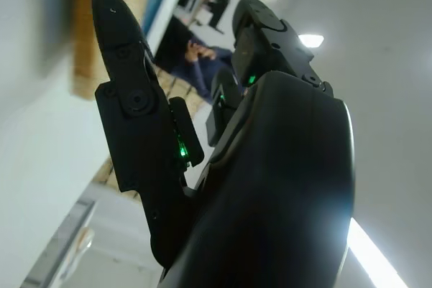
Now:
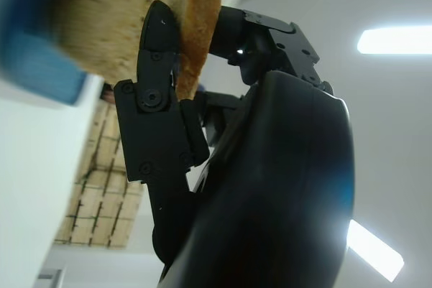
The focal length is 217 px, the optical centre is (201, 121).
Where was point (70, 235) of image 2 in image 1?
[106, 177]
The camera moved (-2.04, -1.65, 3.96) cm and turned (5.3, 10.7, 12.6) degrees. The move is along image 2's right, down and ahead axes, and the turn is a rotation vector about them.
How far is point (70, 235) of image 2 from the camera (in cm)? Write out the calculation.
In image 1: (106, 177)
Lens distortion: small
Without the rotation = (106, 177) rotated by (-5.3, -10.7, -12.6) degrees = (68, 233)
Parallax in x = 68 - 70 = -2 px, too small to triangulate
Estimated depth ≈ 347.6 cm
